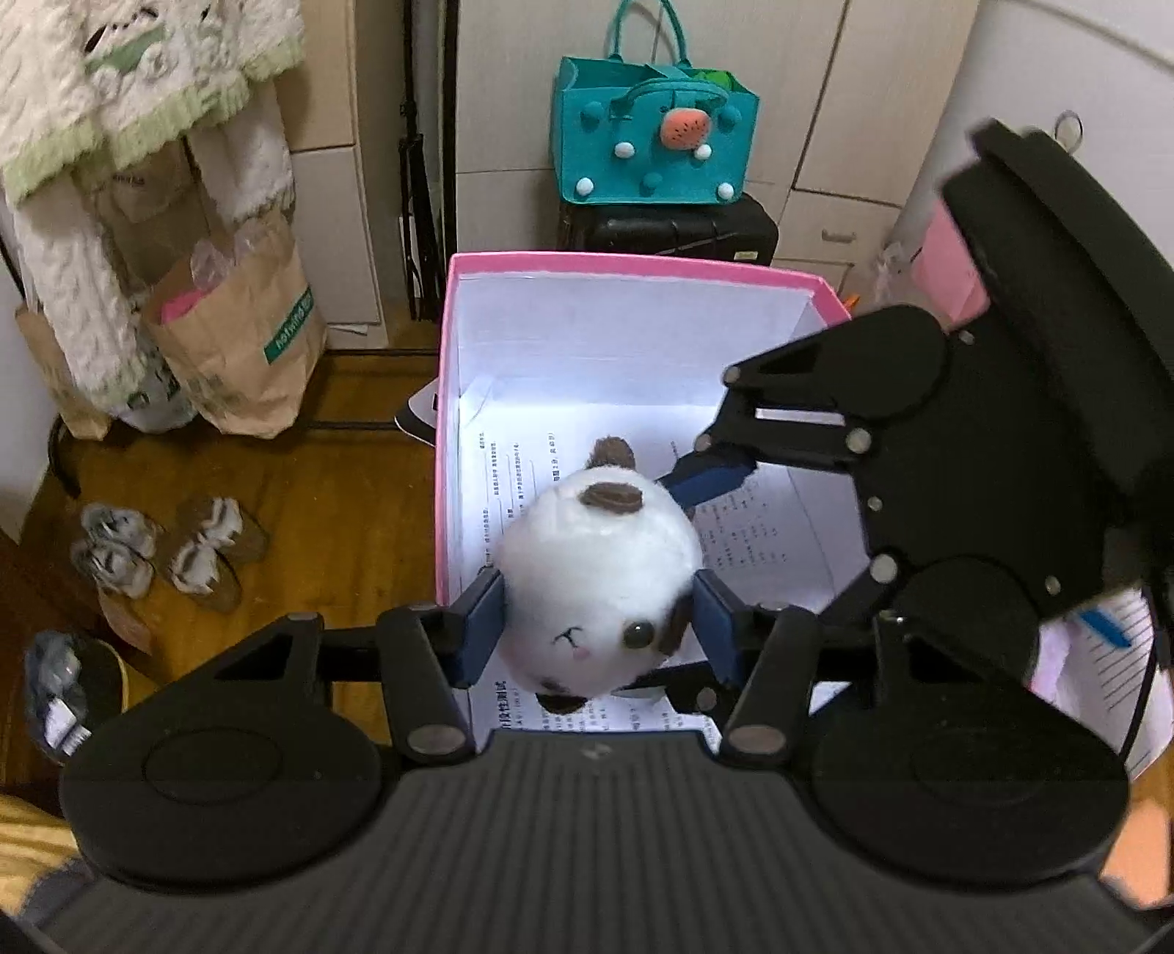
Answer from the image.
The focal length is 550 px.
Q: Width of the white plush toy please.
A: 2.8 inches.
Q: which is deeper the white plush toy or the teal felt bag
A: The teal felt bag.
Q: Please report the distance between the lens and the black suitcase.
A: 32.3 inches.
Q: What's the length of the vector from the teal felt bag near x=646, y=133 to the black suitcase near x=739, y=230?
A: 9.2 inches.
